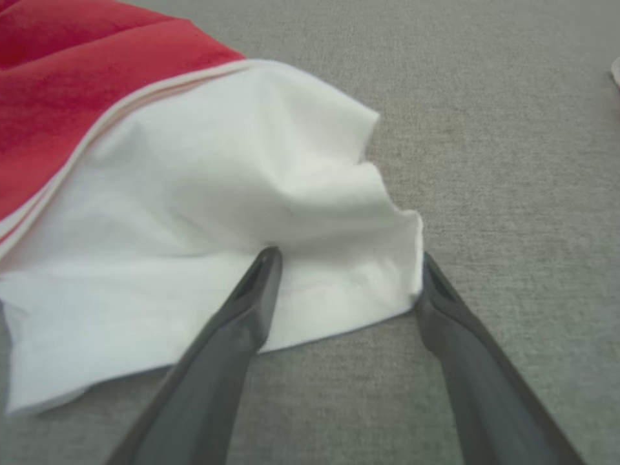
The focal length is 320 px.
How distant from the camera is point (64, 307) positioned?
9.8 cm

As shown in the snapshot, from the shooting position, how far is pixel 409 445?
77mm

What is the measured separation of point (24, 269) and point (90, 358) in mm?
40

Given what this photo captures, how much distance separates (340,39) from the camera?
192mm

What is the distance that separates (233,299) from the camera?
0.277ft

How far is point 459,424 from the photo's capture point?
0.214ft

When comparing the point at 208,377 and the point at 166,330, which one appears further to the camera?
the point at 166,330

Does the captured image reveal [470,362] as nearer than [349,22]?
Yes

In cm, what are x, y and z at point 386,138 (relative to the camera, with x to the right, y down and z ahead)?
(3.3, -4.0, 13.5)

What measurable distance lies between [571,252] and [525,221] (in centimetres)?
1.7

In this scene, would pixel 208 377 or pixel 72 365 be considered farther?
pixel 72 365

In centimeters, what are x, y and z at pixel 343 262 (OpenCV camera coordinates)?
(1.1, 1.0, 10.1)

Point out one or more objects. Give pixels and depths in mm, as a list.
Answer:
- sleeve (190,213): 98 mm

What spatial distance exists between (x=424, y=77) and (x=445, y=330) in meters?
0.14

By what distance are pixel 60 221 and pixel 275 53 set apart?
0.14 m

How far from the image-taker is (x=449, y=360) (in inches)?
2.82

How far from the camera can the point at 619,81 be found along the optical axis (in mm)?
149

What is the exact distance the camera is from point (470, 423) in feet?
0.20
